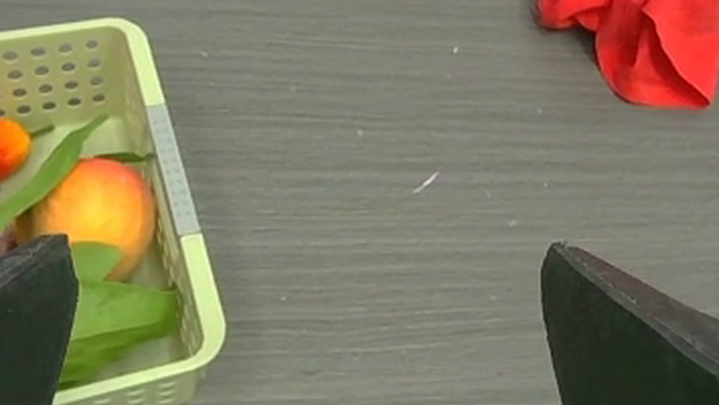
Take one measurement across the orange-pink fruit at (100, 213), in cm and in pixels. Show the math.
True span ~ 5.6 cm
Opposite edges: (51, 192), (153, 236)
Apparent span = sqrt((153 - 51)**2 + (236 - 192)**2) = 111 px
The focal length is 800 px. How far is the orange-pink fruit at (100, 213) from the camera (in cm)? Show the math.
Distance from the camera = focal length * true span / apparent span = 800 * 5.6 / 111 = 40.4 cm
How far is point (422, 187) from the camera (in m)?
0.52
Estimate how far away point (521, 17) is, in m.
0.62
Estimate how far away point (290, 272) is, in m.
0.47
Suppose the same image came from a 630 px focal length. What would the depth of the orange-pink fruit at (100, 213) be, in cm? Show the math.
Distance from the camera = focal length * true span / apparent span = 630 * 5.6 / 111 = 31.8 cm
